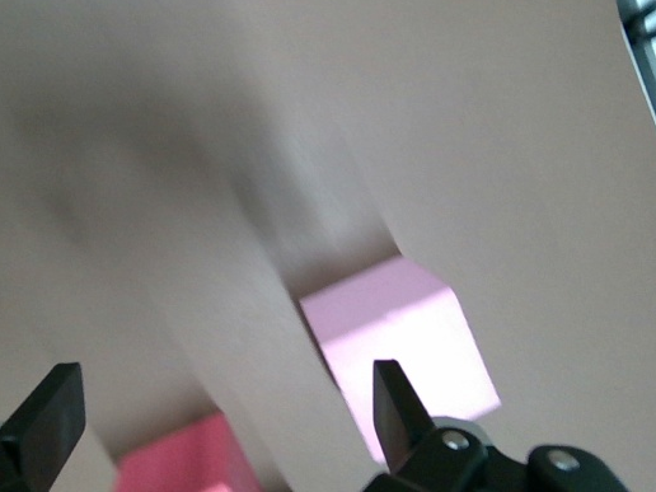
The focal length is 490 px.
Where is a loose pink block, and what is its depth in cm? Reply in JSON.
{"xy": [401, 346], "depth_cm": 20.1}
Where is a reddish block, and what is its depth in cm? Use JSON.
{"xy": [178, 454], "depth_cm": 23.8}
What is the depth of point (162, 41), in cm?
24.1
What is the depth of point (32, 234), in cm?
24.4
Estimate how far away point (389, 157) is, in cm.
25.8
